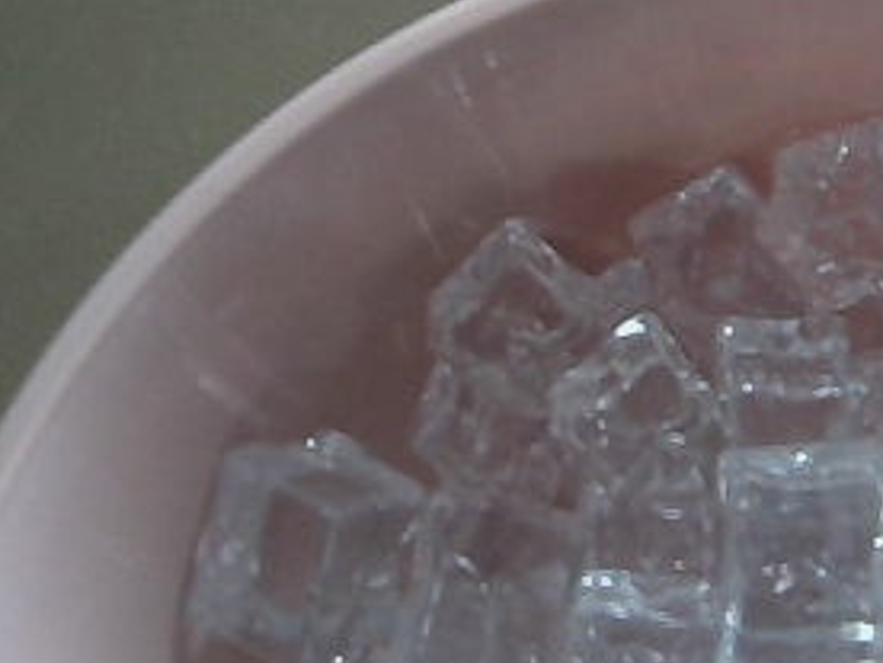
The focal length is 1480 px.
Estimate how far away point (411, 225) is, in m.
0.189
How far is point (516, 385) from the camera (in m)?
0.207
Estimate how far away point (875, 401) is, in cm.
20.3
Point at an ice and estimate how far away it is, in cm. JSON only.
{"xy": [299, 555], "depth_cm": 20.0}
